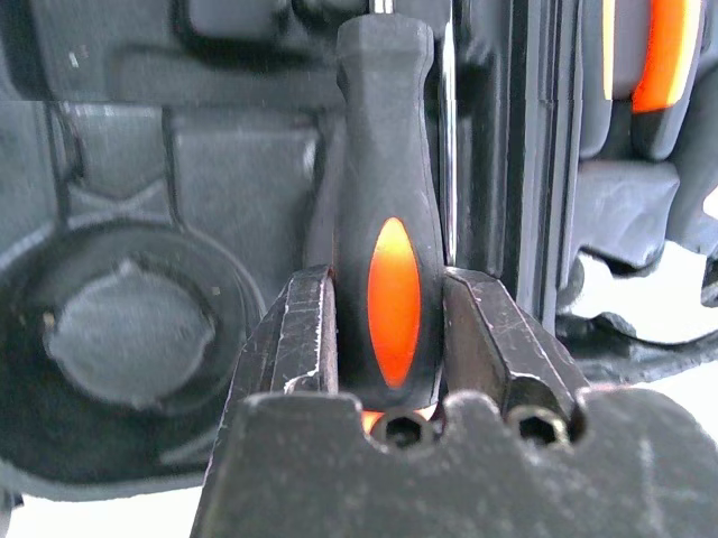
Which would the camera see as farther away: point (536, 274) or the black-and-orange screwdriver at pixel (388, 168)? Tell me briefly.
It would be point (536, 274).

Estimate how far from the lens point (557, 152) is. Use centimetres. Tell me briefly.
The camera is 13.1 centimeters from point (557, 152).

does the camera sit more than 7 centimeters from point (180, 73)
Yep.

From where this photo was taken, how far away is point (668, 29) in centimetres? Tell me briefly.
Somewhere near 14.4 centimeters.

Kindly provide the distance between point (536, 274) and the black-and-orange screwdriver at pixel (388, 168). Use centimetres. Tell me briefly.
I'd say 7.5 centimeters.

